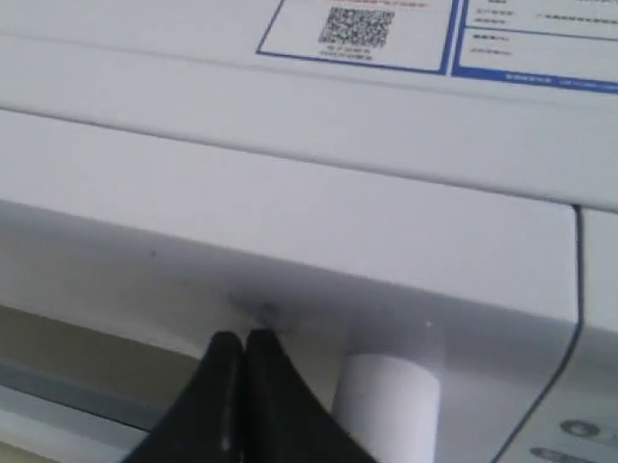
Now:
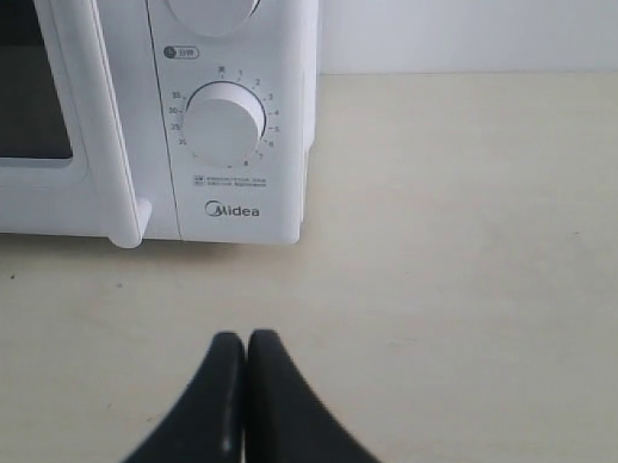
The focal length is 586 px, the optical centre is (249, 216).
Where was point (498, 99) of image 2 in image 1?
out of view
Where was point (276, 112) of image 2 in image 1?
out of view
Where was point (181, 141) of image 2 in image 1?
out of view
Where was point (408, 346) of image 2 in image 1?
out of view
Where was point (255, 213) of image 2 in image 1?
out of view
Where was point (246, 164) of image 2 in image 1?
out of view
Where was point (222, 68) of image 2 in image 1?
out of view
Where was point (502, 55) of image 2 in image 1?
out of view
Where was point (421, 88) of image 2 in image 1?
out of view
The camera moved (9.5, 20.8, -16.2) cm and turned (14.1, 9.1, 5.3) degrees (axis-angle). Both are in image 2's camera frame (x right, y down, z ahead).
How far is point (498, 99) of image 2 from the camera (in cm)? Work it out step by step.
In image 1: out of view, so can't triangulate
Depth ≈ 57.6 cm
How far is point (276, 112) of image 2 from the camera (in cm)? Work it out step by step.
In image 1: out of view, so can't triangulate
Depth ≈ 32.4 cm
